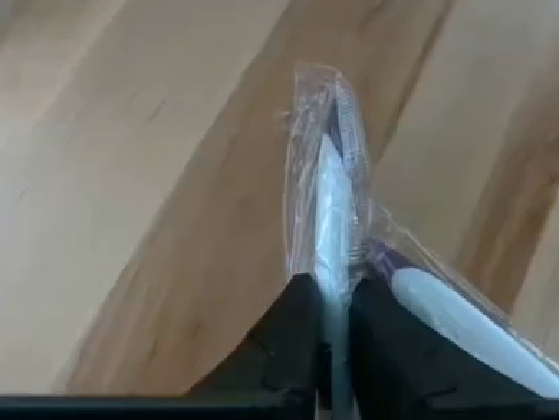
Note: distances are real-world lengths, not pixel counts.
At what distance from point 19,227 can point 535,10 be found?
14.4 cm

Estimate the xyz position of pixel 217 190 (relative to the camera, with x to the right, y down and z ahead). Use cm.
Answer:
(-1.5, -0.5, 11.1)

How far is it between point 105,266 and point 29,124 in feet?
0.139

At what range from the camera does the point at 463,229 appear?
10.8 cm

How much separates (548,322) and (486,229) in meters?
0.024

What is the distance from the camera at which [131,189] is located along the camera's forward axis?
0.111m

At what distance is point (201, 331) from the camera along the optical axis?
102mm

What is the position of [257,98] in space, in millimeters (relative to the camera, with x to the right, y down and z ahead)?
(-5, -28, 119)

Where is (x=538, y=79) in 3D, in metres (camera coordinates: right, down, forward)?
(0.067, -0.034, 0.120)

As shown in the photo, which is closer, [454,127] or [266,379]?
[266,379]

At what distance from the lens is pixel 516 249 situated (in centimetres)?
10.7

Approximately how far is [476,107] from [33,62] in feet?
0.376

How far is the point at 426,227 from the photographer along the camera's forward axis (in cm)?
10.8

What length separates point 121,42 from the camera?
0.405 feet

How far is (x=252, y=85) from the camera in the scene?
0.393 feet

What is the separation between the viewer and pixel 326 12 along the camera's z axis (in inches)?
4.98

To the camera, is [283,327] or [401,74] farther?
[401,74]

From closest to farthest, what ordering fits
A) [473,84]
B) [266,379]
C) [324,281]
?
[266,379]
[324,281]
[473,84]

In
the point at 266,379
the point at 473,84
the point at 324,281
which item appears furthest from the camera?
the point at 473,84

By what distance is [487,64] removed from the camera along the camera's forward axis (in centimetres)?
12.2

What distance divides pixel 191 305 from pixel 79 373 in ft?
0.090

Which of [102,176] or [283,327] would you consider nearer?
[283,327]

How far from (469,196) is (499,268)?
0.018m
